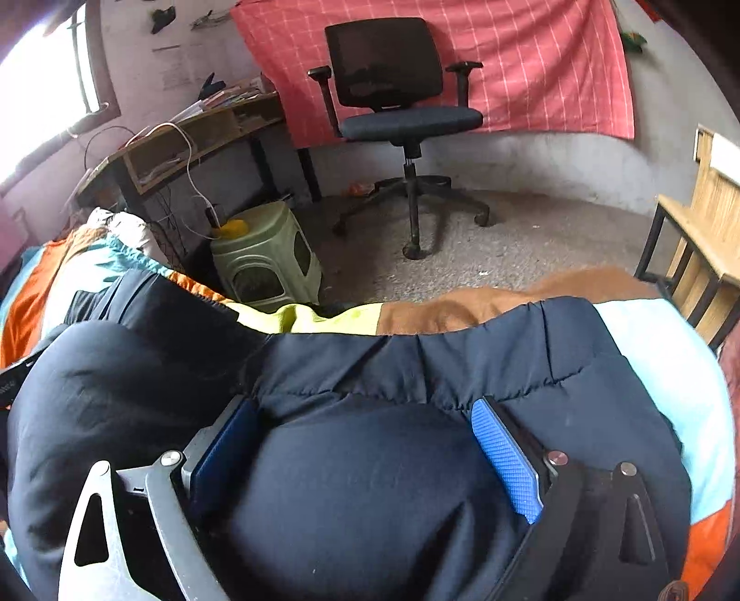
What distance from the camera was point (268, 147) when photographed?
1.398 meters

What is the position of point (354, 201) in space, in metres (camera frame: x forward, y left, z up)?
(1.467, 0.058, 0.661)

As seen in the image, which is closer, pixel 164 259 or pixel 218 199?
pixel 164 259

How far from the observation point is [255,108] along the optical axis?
905 millimetres

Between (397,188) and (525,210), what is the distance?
0.632m

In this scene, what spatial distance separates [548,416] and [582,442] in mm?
22

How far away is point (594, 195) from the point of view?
42.78 inches

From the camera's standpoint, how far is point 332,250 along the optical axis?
116.0 cm

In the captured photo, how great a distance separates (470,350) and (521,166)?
4.961ft

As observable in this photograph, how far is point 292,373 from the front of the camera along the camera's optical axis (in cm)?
14.3

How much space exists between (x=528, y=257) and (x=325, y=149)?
46.39 inches

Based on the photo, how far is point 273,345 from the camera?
0.158 metres

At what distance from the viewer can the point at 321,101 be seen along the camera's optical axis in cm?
106.9

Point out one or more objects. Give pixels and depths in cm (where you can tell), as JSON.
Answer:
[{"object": "black office chair", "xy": [407, 120], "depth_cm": 74.7}, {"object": "blanket", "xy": [671, 361]}, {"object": "jacket", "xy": [509, 352]}, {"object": "wooden table", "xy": [708, 222]}, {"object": "green plastic stool", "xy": [264, 259], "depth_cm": 73.4}]

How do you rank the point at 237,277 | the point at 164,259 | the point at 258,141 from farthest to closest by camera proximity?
1. the point at 258,141
2. the point at 237,277
3. the point at 164,259

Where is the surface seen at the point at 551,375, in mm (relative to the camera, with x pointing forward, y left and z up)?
(117, -92, -26)

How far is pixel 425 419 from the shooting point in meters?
0.118

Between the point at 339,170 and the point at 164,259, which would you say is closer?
the point at 164,259
